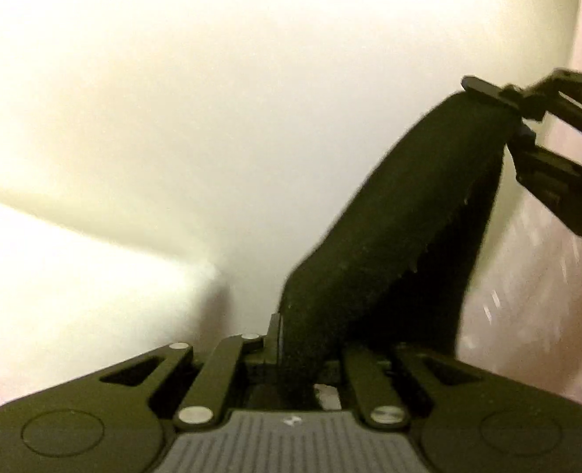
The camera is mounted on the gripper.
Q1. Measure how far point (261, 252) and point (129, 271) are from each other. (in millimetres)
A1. 229 millimetres

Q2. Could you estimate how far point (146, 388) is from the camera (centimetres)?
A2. 6.6 centimetres

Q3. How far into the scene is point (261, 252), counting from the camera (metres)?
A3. 0.557 metres

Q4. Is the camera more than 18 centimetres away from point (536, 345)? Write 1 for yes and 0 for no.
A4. 1

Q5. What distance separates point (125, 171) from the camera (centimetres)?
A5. 46.0 centimetres

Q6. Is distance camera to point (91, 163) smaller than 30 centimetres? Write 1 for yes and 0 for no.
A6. 0

